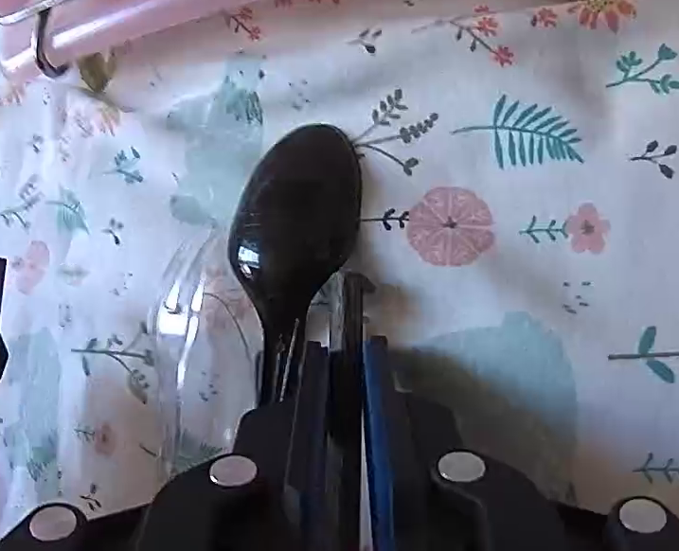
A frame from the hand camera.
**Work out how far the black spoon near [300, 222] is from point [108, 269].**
0.080 meters

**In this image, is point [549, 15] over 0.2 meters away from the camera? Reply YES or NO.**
NO

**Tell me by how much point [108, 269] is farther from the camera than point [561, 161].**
0.059 meters

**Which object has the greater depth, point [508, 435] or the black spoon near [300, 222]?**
The black spoon near [300, 222]

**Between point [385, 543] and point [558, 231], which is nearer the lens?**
Point [385, 543]

